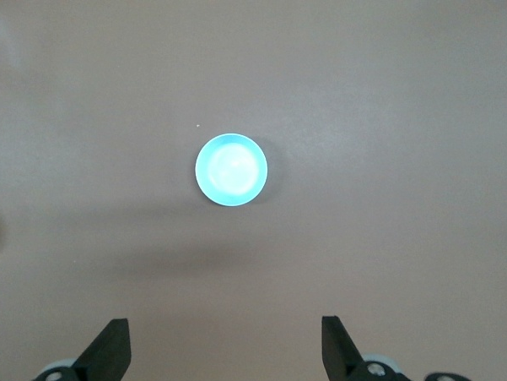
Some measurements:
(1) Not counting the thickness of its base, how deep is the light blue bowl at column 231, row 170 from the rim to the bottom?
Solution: ~1.1 inches
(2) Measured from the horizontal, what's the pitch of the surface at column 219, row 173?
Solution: ~2 degrees
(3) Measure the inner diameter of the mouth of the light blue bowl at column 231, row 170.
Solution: ~4.4 inches
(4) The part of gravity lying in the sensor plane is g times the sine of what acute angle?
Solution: ~4 degrees
